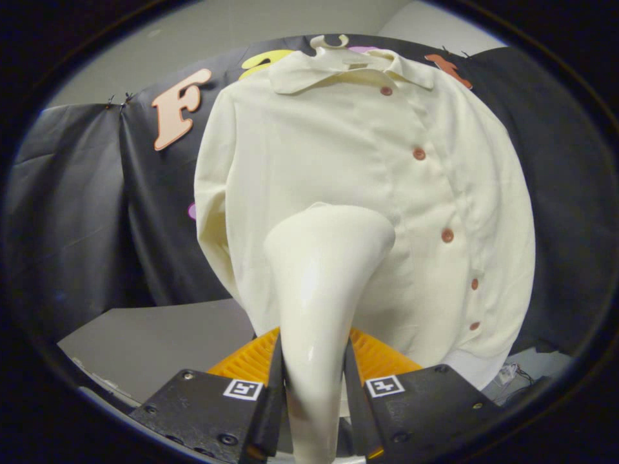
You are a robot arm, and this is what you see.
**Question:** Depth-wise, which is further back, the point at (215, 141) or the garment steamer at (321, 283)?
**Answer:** The farther one is the point at (215, 141).

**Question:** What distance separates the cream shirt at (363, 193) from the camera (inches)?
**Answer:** The depth is 7.7 inches.

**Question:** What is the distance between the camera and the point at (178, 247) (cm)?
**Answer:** Around 56.4 centimetres.

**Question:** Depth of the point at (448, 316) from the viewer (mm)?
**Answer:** Maybe 180 millimetres.

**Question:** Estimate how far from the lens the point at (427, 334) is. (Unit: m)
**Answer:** It's roughly 0.183 metres from the lens.

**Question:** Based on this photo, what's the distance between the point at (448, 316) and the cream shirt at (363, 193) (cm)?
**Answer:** My estimate is 18.3 centimetres.

